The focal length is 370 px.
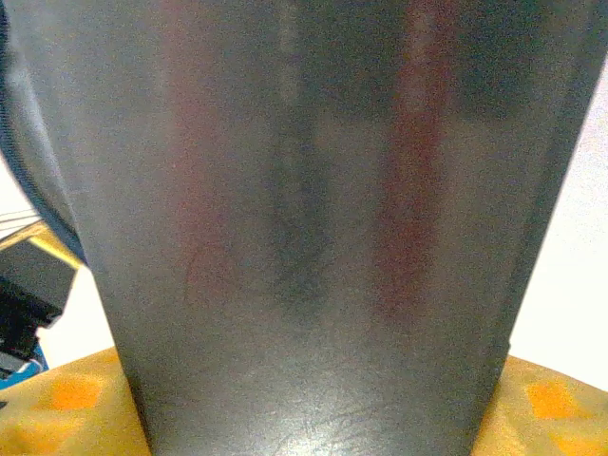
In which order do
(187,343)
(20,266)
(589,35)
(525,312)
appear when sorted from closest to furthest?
(589,35)
(187,343)
(525,312)
(20,266)

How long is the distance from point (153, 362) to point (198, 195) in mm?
34

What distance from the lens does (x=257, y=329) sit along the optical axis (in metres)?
0.058

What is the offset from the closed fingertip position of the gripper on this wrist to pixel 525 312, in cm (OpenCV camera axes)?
(11.8, 1.1, 10.4)

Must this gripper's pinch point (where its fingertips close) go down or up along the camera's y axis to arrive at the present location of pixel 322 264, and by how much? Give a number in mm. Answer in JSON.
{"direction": "up", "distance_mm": 29}

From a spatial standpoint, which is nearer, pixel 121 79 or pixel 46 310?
pixel 121 79

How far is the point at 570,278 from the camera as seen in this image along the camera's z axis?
0.179m

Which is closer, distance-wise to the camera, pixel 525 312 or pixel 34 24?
pixel 34 24

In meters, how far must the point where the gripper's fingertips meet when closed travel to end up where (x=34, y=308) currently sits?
0.253

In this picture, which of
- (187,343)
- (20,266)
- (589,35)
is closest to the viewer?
(589,35)

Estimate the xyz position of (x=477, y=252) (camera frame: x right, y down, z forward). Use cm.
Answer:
(2.4, 0.3, 5.0)

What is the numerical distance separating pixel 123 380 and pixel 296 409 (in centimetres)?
3.2

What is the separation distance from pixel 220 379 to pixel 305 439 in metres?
0.021

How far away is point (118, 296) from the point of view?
0.058 metres

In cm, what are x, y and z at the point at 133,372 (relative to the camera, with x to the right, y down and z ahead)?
(-3.0, 2.6, 6.6)

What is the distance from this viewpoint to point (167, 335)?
2.38 inches

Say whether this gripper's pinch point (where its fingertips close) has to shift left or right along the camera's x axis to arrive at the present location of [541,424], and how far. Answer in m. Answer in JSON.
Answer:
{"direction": "right", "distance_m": 0.036}

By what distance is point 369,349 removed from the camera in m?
0.058

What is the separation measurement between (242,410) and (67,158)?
0.051 meters

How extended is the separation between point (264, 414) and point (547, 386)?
0.162 feet

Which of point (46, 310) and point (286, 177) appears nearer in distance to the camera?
point (286, 177)

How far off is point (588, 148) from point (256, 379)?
6.97 inches

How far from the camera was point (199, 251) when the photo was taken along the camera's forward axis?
0.172ft

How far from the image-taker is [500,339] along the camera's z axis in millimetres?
58

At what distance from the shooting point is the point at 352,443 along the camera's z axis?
6.9cm

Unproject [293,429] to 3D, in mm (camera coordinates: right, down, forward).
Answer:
(-2, 37, 68)

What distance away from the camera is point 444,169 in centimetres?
4.5
